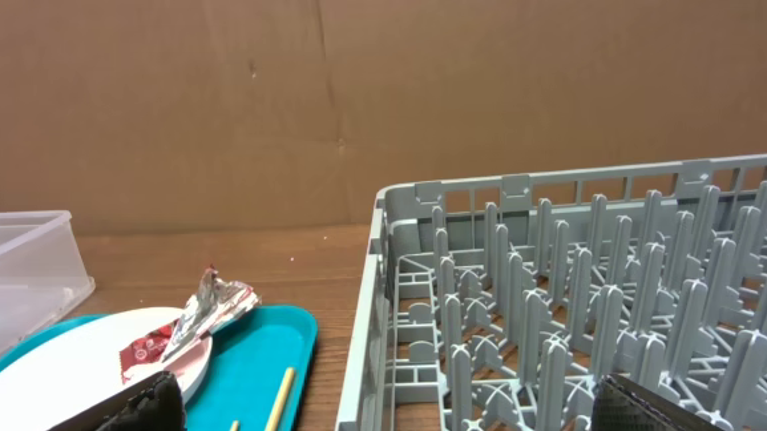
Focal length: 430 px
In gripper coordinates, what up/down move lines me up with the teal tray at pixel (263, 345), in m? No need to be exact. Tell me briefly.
Move 0.19 metres down.

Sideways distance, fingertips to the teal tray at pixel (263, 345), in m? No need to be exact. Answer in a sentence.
Measured sideways from the fingers, the position of the teal tray at pixel (263, 345) is 0.12 metres to the left.

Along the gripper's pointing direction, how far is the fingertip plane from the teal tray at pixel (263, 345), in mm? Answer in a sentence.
The axial distance from the jaws to the teal tray at pixel (263, 345) is 253 millimetres.

